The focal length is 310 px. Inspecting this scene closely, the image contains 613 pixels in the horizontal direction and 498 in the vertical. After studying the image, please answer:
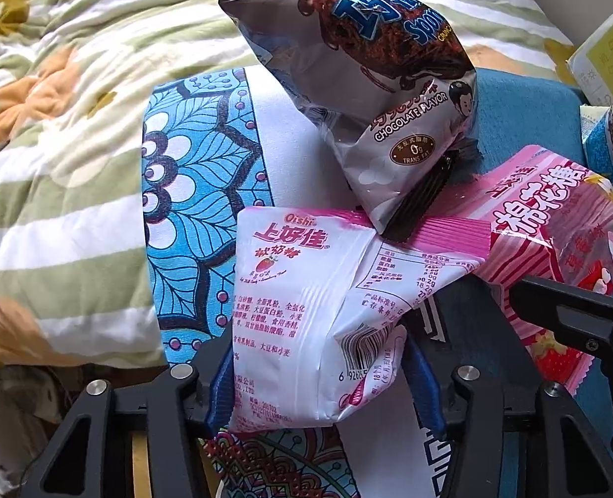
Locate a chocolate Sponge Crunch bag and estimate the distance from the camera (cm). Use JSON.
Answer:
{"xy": [366, 96], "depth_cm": 10.2}

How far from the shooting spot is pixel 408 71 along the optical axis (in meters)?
0.094

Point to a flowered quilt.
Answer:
(39, 141)

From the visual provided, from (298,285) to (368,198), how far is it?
0.131 feet

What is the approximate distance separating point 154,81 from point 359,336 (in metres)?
0.460

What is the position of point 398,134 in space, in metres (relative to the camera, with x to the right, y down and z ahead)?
(0.032, -0.040, 0.098)

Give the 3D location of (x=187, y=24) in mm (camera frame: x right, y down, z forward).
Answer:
(-217, -384, 396)

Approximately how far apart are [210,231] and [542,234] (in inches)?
5.56

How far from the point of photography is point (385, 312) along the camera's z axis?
82 millimetres

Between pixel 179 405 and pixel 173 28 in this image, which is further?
pixel 173 28

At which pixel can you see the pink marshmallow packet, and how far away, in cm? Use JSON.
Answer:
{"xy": [554, 240], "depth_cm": 8.5}

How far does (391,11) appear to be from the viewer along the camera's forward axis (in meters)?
0.084

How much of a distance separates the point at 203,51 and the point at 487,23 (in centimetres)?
62.9

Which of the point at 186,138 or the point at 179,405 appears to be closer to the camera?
the point at 179,405

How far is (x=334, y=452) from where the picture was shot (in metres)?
0.118

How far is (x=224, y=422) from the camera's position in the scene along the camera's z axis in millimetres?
76

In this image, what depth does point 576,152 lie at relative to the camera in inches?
6.87

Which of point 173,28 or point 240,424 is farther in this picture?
point 173,28

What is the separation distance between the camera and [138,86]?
361 mm

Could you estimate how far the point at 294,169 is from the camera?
14.8 cm
